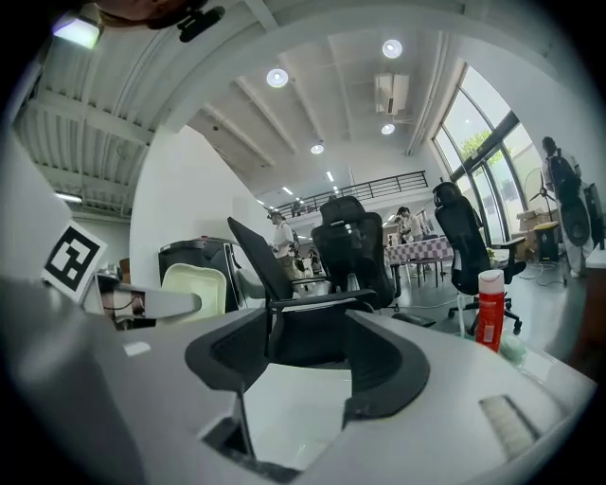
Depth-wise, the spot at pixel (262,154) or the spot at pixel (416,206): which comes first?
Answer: spot at pixel (416,206)
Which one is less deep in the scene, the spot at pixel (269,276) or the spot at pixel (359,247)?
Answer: spot at pixel (269,276)
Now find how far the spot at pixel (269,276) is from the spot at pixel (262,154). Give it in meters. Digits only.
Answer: 7.06
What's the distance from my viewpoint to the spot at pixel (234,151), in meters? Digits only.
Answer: 5.42
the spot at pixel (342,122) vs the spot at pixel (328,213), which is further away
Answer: spot at pixel (342,122)
